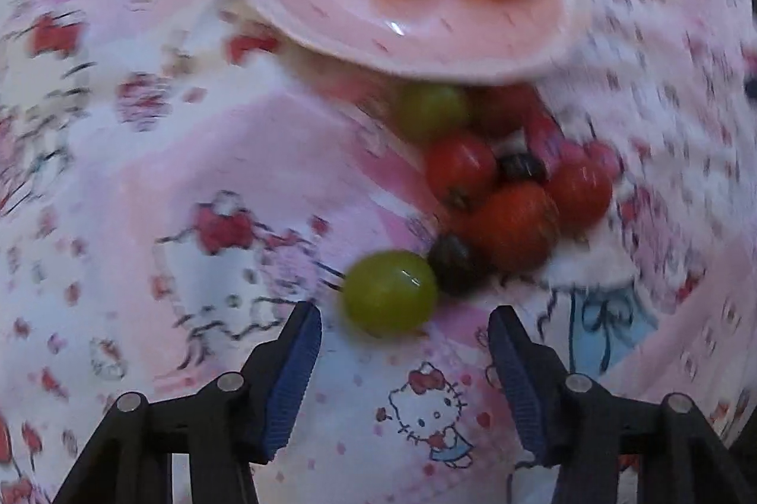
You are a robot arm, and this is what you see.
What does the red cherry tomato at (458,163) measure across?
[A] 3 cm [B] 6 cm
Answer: [A] 3 cm
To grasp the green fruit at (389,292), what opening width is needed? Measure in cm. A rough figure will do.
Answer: 3 cm.
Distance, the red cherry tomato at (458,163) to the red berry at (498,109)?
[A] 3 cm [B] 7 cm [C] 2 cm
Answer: [A] 3 cm
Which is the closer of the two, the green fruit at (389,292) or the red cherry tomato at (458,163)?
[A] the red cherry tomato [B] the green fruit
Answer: [B] the green fruit
